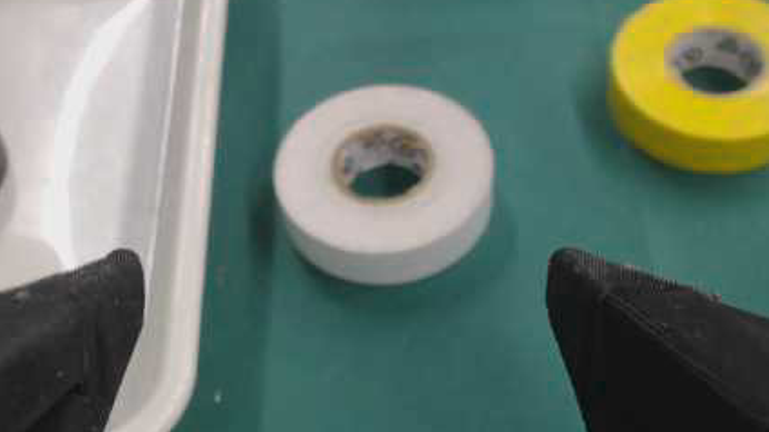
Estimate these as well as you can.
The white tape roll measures 74 mm across.
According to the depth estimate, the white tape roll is 380 mm from the camera.
